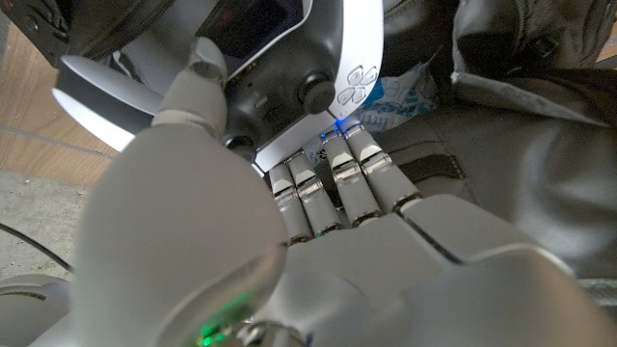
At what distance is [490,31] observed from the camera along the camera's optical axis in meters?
0.132

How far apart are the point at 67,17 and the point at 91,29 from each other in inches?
0.70

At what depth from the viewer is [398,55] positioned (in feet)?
0.691

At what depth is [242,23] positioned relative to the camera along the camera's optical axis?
0.161 meters

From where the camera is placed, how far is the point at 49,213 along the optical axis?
52.1cm

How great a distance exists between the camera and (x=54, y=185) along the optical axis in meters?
0.531

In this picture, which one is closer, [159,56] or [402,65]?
[159,56]

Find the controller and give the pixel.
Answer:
(288, 66)

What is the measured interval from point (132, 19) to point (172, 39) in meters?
0.037

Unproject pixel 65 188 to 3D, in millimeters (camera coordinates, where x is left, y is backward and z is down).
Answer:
(603, -545, 22)

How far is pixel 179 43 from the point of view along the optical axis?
165 mm

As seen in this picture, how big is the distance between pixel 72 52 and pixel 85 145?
37.2 cm

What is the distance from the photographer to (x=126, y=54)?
0.565 ft

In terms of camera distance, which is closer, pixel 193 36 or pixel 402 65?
pixel 193 36

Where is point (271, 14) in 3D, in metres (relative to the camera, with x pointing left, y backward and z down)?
(0.024, -0.163, -0.115)

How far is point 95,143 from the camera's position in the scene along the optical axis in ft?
1.315

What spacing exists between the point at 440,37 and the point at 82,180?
756 millimetres

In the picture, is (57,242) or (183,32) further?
(57,242)
